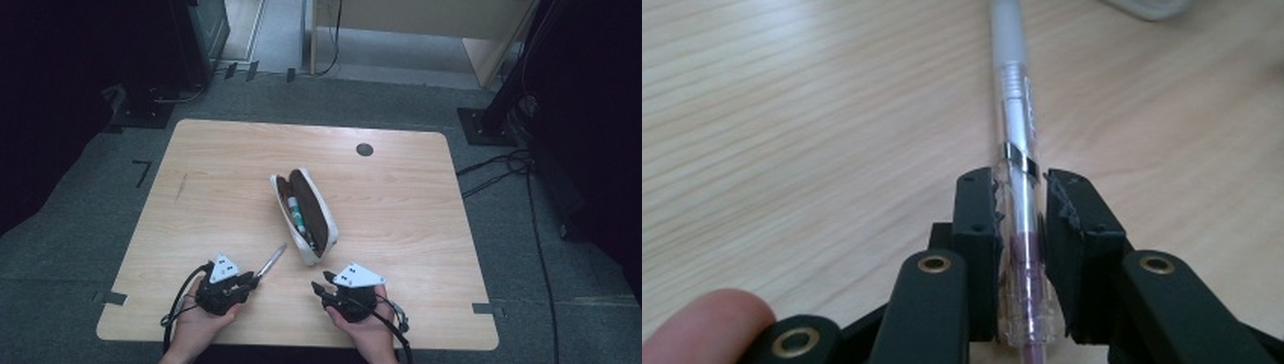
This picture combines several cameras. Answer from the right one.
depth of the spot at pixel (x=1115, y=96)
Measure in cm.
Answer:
About 14.2cm
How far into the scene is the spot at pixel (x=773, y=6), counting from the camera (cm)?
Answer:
About 14.6cm
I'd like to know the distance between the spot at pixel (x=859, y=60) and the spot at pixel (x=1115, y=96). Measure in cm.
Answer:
About 9.0cm
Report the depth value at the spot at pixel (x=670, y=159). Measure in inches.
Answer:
About 4.5in
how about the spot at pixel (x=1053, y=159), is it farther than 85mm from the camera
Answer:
Yep
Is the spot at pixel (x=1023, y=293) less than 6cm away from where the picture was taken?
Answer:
Nope
